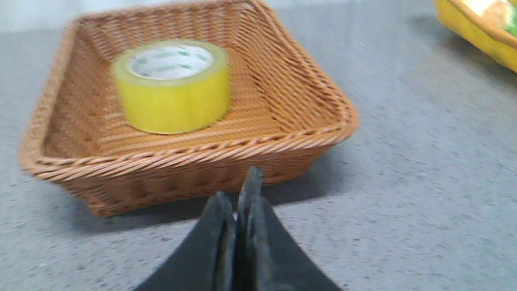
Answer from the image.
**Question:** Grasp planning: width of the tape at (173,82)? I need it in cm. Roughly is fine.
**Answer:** 10 centimetres

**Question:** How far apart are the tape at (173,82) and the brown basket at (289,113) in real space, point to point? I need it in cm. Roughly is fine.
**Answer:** 11 centimetres

